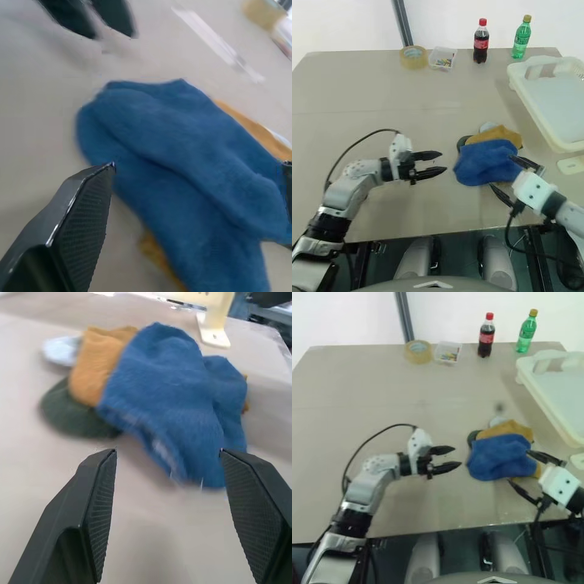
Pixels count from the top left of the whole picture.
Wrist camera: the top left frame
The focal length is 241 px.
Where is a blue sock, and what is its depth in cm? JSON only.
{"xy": [185, 158], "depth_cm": 16.4}
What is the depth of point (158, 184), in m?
0.157
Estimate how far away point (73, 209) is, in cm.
6.4
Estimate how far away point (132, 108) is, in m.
0.174
